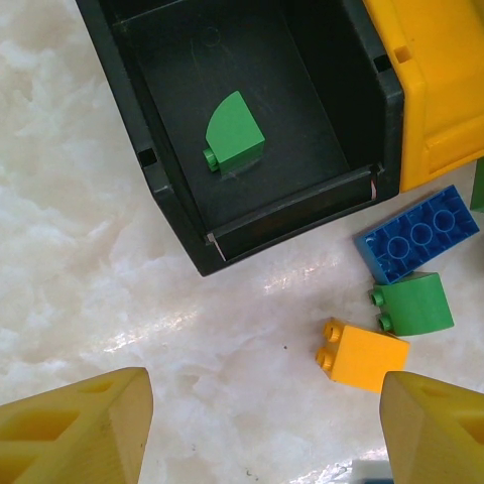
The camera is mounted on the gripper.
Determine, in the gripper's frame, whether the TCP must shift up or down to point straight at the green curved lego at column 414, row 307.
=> down
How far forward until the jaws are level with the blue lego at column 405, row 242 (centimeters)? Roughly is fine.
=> 14
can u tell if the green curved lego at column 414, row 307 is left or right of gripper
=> right
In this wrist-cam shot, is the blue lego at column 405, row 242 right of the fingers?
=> yep
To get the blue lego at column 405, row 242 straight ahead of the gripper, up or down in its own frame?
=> down
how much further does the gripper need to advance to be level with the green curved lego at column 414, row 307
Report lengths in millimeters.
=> 119
